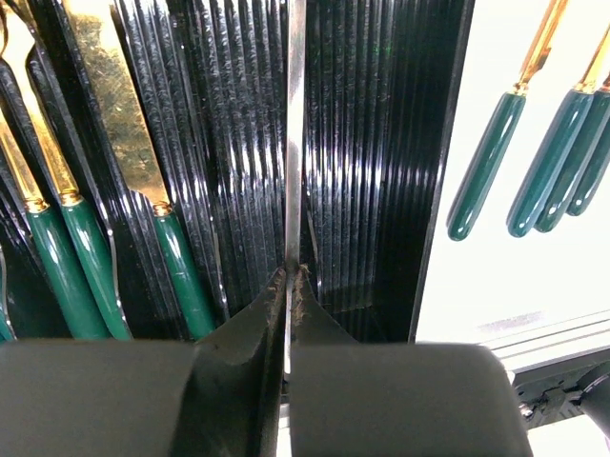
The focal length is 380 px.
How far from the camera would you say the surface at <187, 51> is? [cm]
about 13.8 centimetres
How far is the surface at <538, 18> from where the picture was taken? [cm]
about 16.5 centimetres
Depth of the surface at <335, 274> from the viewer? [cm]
about 21.1 centimetres
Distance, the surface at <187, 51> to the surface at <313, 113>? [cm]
about 5.5 centimetres
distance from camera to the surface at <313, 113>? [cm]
about 16.1 centimetres
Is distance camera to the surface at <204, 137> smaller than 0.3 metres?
yes
